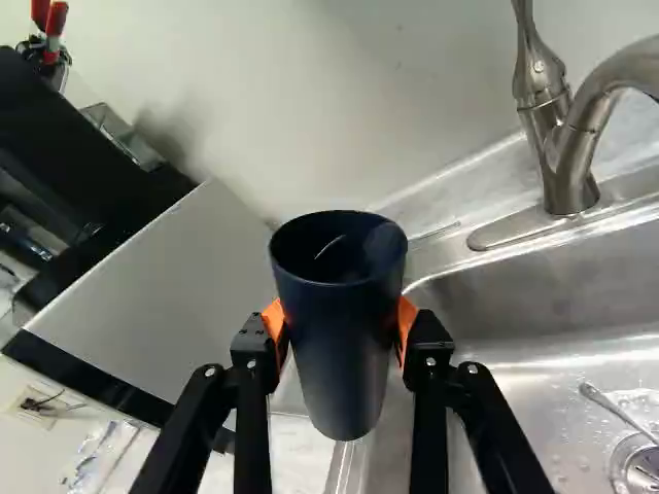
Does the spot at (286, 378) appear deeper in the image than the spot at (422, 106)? Yep
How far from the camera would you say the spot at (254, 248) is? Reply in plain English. The spot at (254, 248) sits about 0.495 m away.
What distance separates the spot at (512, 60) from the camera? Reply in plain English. 0.315 m or so.
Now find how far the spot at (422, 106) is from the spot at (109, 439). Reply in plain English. The distance is about 1.223 m.
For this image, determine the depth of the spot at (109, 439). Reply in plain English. Approximately 0.741 m.
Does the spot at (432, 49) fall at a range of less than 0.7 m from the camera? Yep
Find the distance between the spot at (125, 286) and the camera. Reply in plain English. The depth is 0.317 m.
